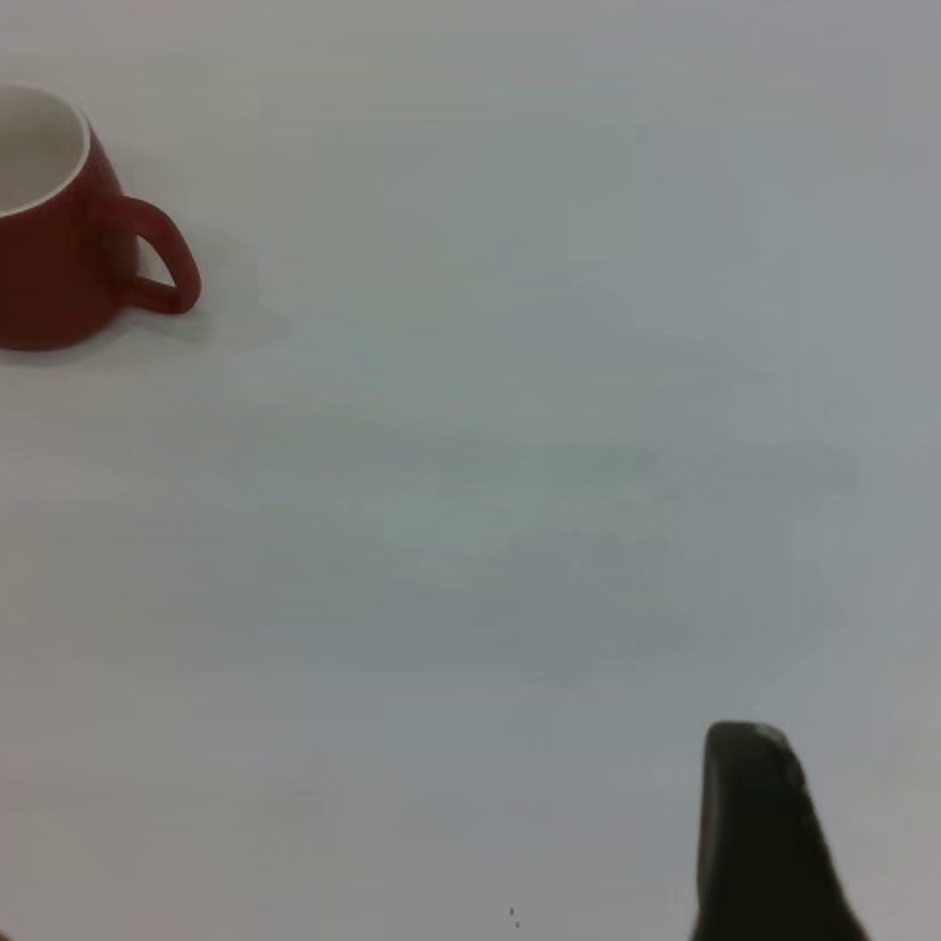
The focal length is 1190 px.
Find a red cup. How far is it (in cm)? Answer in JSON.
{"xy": [18, 214], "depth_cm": 47.2}
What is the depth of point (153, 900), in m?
0.433
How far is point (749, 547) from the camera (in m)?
0.523
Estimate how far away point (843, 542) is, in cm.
52.7
